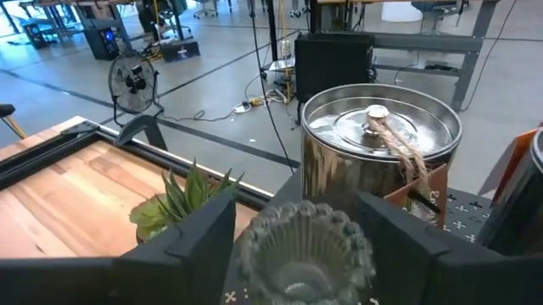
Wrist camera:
The gripper needs to line up with the potted plant; what side-to-side move does that take (mm)? A rough figure will do.
Answer: left: 125mm
would 200mm of forward travel leave the gripper short of the potted plant
Answer: no
